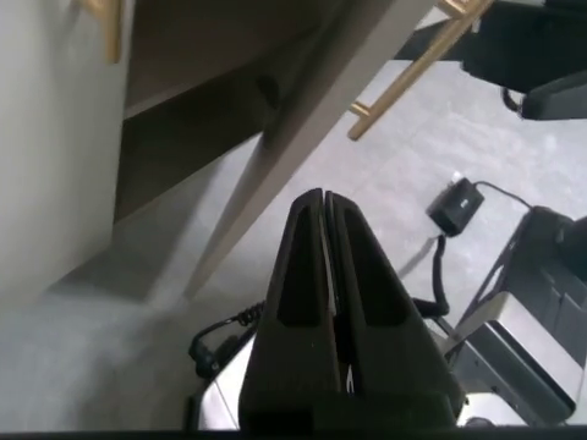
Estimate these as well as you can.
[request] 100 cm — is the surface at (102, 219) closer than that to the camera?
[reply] yes
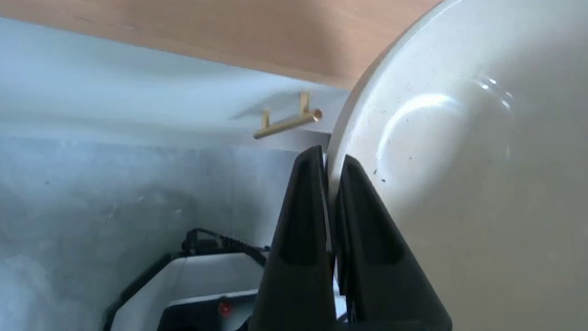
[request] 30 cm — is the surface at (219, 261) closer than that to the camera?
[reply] no
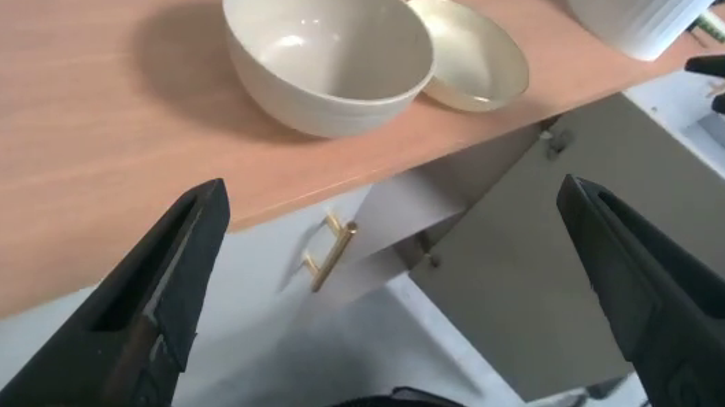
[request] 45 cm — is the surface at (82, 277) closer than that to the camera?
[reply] yes
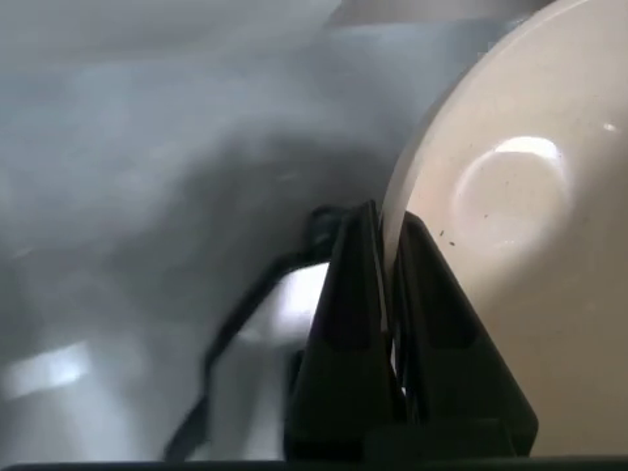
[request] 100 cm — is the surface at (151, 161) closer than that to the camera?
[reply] yes
